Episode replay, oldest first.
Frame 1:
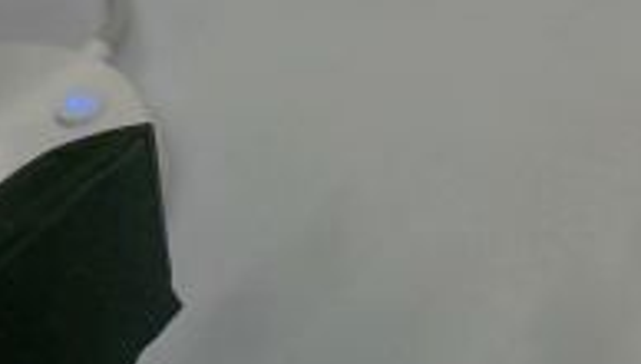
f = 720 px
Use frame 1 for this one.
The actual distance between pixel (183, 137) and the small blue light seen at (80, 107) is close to 1.6 in.
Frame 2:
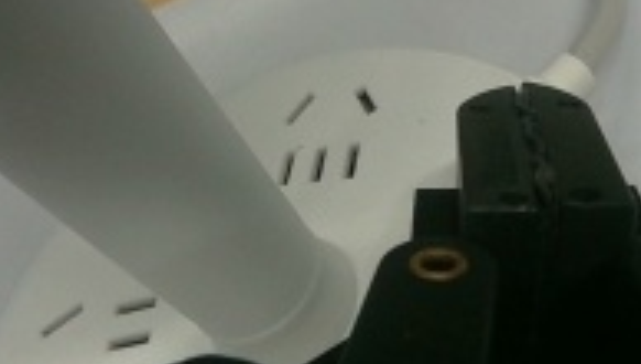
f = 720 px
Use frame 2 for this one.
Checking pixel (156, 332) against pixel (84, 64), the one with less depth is pixel (84, 64).
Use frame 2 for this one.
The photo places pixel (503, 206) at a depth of 3.0 in.
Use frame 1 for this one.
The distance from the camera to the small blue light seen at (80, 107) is 9.8 in.
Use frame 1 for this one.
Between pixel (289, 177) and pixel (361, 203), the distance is 1.1 in.
